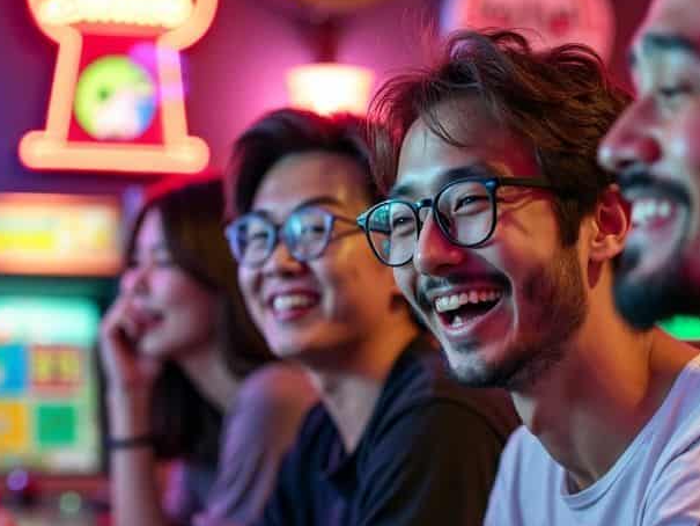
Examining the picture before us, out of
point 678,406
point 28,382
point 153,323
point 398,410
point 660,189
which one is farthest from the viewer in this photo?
point 28,382

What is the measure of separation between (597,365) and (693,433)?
0.23 meters

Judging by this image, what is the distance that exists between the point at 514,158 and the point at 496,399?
63cm

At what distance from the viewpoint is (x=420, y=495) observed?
2.56 meters

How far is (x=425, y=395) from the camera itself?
8.73 feet

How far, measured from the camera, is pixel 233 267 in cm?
448

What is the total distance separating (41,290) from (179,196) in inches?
68.7

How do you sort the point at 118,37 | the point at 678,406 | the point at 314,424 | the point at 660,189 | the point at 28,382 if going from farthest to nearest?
the point at 118,37, the point at 28,382, the point at 314,424, the point at 678,406, the point at 660,189

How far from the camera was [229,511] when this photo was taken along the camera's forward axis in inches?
152

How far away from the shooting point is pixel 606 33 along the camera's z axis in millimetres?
7794

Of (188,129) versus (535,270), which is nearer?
(535,270)

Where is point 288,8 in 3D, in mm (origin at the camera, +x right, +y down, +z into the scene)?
(-271, -1136, 7585)

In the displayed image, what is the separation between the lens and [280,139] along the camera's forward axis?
3249 millimetres

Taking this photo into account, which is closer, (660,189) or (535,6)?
(660,189)

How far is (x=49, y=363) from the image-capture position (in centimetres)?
621

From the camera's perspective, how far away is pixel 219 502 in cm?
391

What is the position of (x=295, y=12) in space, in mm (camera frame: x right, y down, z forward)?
(-244, -1138, 7701)

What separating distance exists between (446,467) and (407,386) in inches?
8.0

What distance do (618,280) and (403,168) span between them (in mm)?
932

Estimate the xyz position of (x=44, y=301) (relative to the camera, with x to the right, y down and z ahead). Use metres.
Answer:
(-1.11, 0.14, 6.26)

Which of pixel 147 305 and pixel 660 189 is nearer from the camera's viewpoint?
pixel 660 189

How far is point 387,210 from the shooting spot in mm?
2268

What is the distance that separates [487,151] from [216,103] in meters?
5.58
